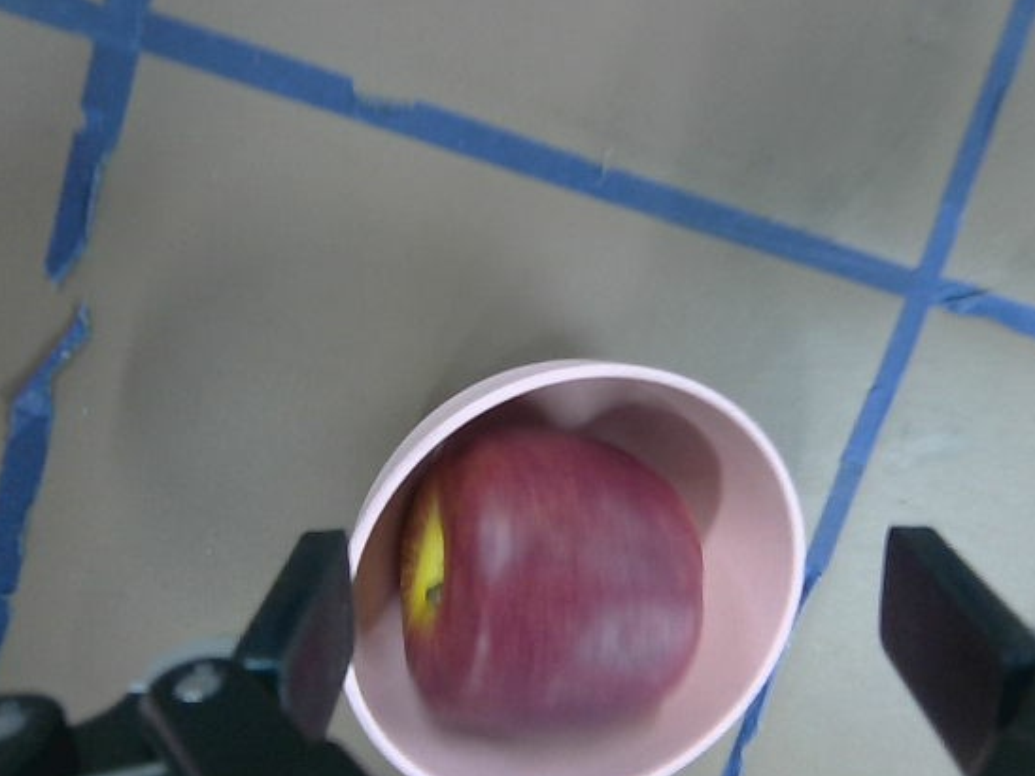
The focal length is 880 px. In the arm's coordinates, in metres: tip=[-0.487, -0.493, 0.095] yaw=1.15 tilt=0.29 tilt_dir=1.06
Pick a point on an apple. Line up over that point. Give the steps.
Apple: at (554, 556)
Going straight down, the gripper lands at: (524, 437)
Gap right in the image ≈ 0.003 m
Gap up in the image ≈ -0.026 m
Image right, in the arm's axes = (cos(yaw), sin(yaw)) = (cos(1.15), sin(1.15)) = (0.408, 0.913)
Image up, in the arm's axes = (-sin(yaw), cos(yaw)) = (-0.913, 0.408)
Move = gap right * image right + gap up * image up = 0.003 * (0.408, 0.913) + (-0.026) * (-0.913, 0.408) = (0.025, -0.008) m
Goal = tip + move = (-0.487, -0.493) + (0.025, -0.008) = (-0.462, -0.501) m
Distance to move = sqrt(0.025^2 + (-0.008)^2) = 0.026 m
Lined up to begin with (within 0.02 m)? 0.026 >= 0.02, so no
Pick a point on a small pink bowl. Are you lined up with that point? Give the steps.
Small pink bowl: at (658, 414)
Going straight down, the gripper lands at: (524, 437)
Gap right in the image ≈ 0.040 m
Gap up in the image ≈ -0.002 m
Image right, in the arm's axes = (cos(yaw), sin(yaw)) = (cos(1.15), sin(1.15)) = (0.408, 0.913)
Image up, in the arm's axes = (-sin(yaw), cos(yaw)) = (-0.913, 0.408)
Move = gap right * image right + gap up * image up = 0.040 * (0.408, 0.913) + (-0.002) * (-0.913, 0.408) = (0.018, 0.036) m
Goal = tip + move = (-0.487, -0.493) + (0.018, 0.036) = (-0.469, -0.457) m
Distance to move = sqrt(0.018^2 + 0.036^2) = 0.040 m
Lined up (within 0.02 m)? 0.040 >= 0.02, so no
